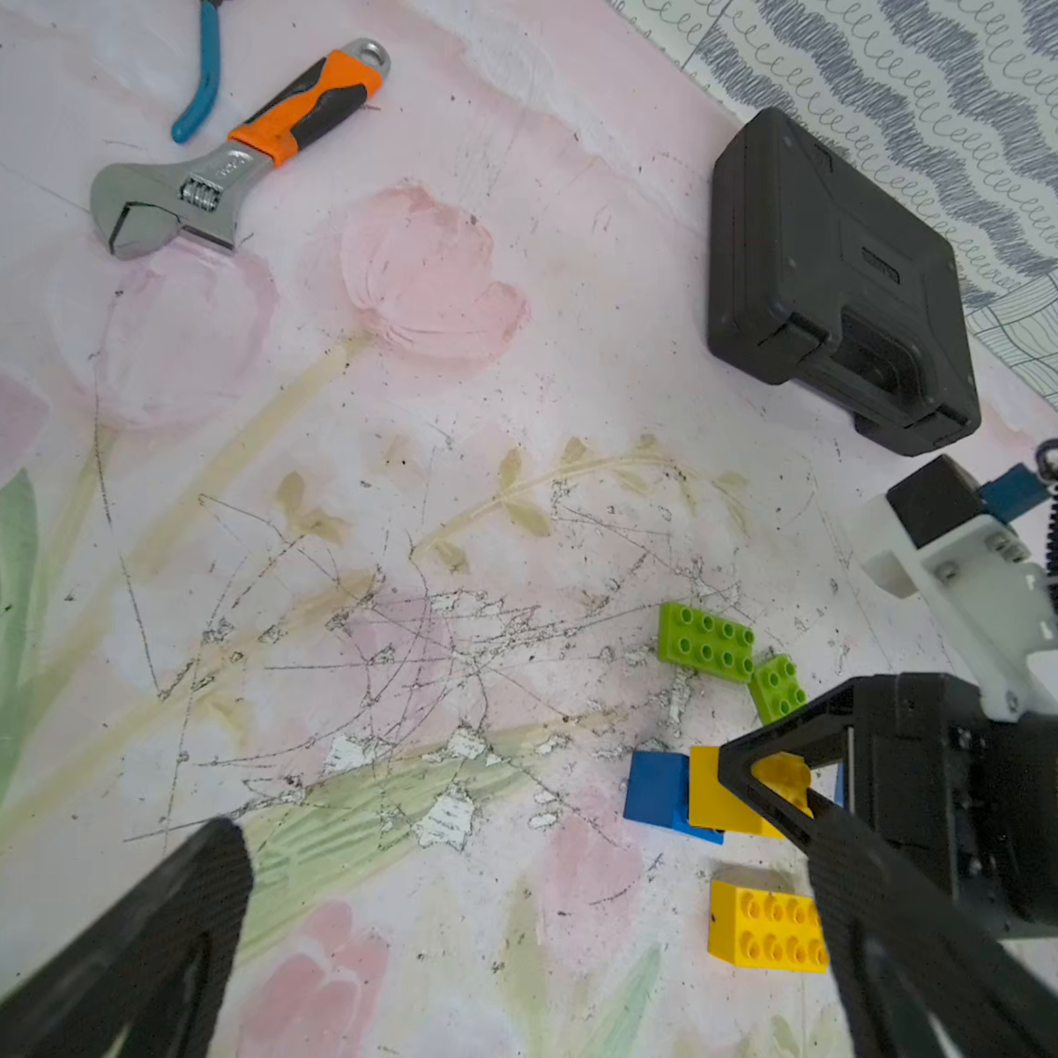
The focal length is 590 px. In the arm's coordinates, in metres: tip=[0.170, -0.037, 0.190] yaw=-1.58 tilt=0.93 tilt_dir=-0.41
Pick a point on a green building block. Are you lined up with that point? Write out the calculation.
Green building block: at (710, 644)
Spot straight below the gripper: (327, 791)
Offset right in the picture: about 0.205 m
Offset up in the picture: about 0.069 m
Picture right, in the arm's axes = (cos(yaw), sin(yaw)) = (cos(-1.58), sin(-1.58)) = (-0.009, -1.000)
Picture up, in the arm's axes = (-sin(yaw), cos(yaw)) = (1.000, -0.009)
Move = offset right * picture right + offset up * picture up = 0.205 * (-0.009, -1.000) + 0.069 * (1.000, -0.009) = (0.067, -0.206) m
Target = tip + move = (0.170, -0.037) + (0.067, -0.206) = (0.237, -0.243) m
Length of the move = sqrt(0.067^2 + (-0.206)^2) = 0.217 m
Lined up (within 0.02 m)? 0.217 >= 0.02, so no
